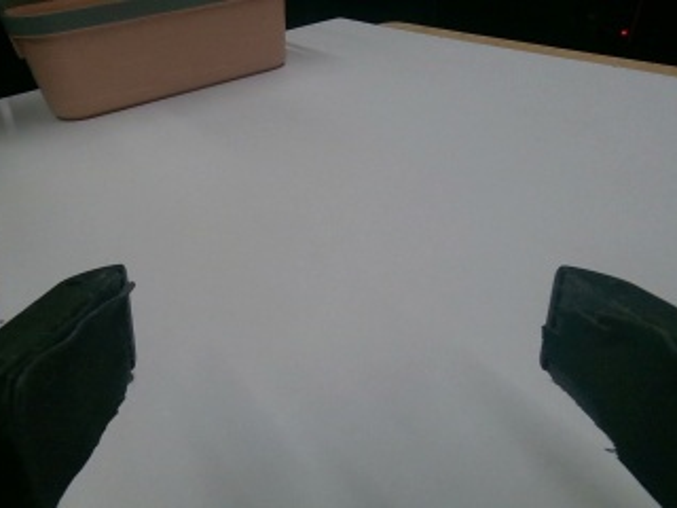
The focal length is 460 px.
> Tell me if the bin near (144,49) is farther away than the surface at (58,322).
yes
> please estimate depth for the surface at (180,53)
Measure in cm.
41.1 centimeters
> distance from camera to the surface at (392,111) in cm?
37.5 centimeters
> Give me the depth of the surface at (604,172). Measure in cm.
27.9 centimeters
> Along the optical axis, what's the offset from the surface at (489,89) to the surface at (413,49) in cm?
11.9 centimeters
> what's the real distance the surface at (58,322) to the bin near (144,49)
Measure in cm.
40.0 centimeters
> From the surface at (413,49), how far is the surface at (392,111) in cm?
19.1 centimeters
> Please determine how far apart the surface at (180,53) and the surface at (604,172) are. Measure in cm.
35.4 centimeters
